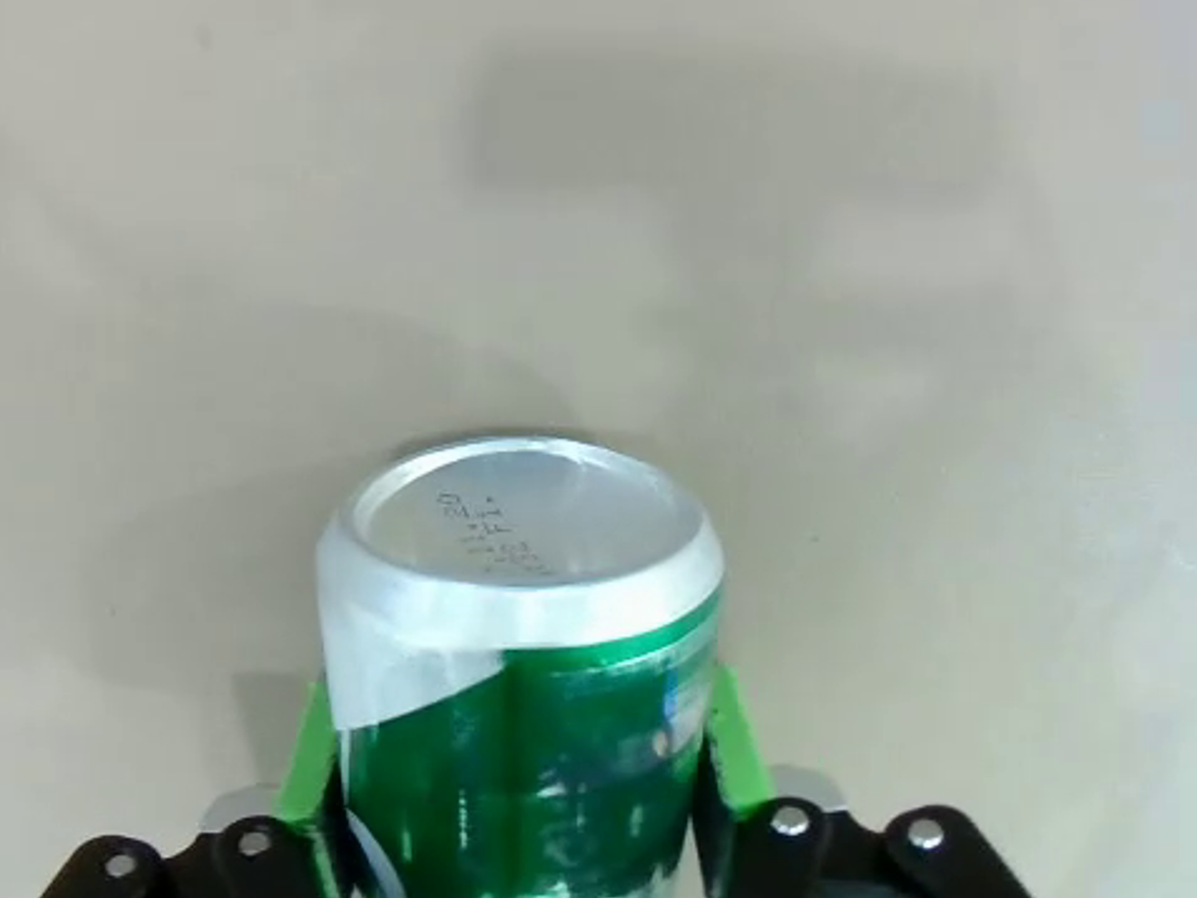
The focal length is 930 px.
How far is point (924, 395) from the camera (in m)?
0.133
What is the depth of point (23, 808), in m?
0.168
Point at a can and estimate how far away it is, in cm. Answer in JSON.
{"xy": [523, 585], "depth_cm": 9.5}
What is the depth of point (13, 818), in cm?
16.9
